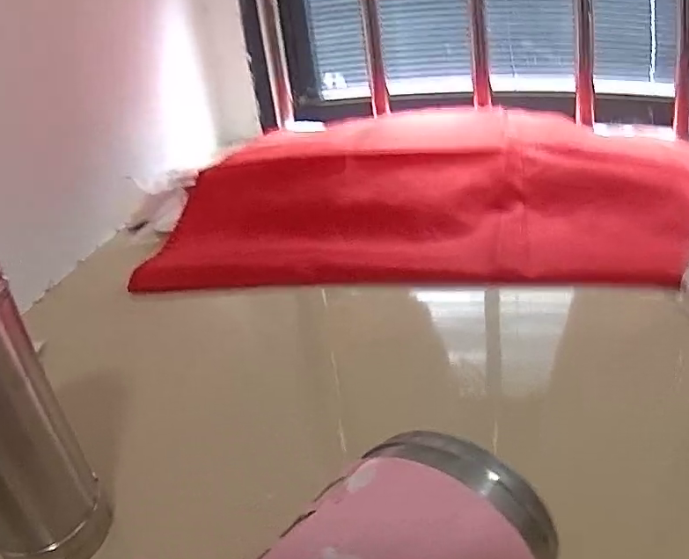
Question: Could you tell me how far apart the red cloth seen at [509, 209] and pixel [529, 265] really are?
Answer: about 99 mm

Question: What is the depth separation between the red cloth seen at [509, 209] and pixel [111, 175], the farther of the two?
Answer: about 156 mm

Question: please estimate depth for pixel [29, 80]
Answer: about 562 mm

Question: Straight-line distance, pixel [686, 511] to pixel [243, 104]?
Answer: about 865 mm

Question: Estimate how far from the lens pixel [686, 511] is.
Answer: about 244 mm

Question: which of pixel [62, 71] and pixel [150, 337] does the camera see from farther away
Answer: pixel [62, 71]

Question: Find the depth of pixel [243, 104].
Answer: about 965 mm

Question: Depth to pixel [529, 265], please.
Answer: about 464 mm

